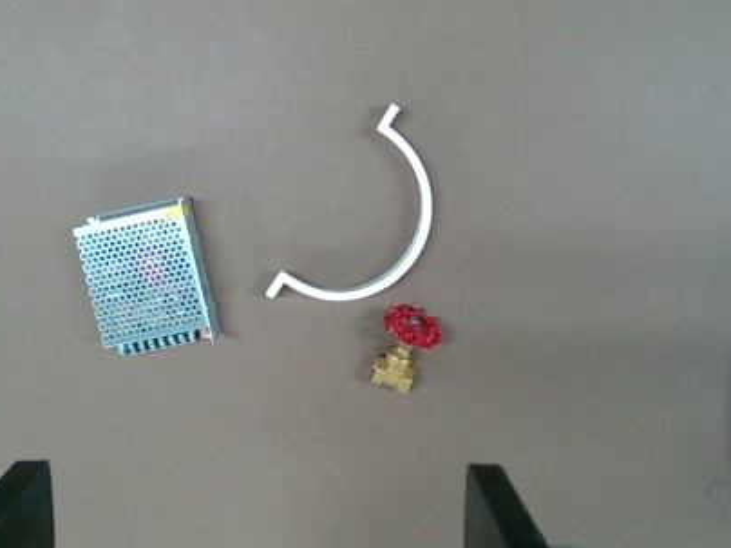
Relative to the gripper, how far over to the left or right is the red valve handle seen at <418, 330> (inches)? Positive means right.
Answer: 4.3
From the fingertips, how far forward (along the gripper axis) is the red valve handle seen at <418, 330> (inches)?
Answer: 16.9
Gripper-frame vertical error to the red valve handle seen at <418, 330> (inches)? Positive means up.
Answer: -2.1
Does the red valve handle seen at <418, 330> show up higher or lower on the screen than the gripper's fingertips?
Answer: higher
